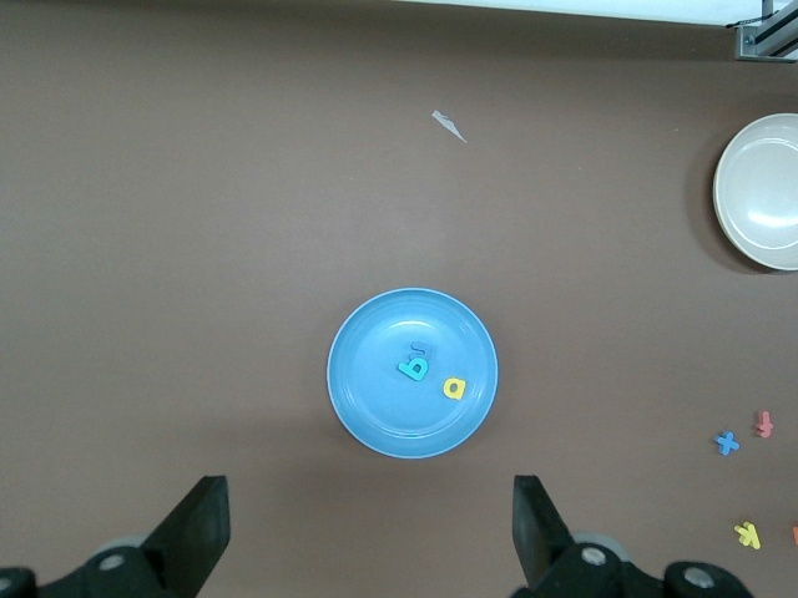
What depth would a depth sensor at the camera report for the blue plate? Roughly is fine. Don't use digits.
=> Fifty-eight centimetres.
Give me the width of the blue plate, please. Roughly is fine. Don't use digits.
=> Twenty centimetres.
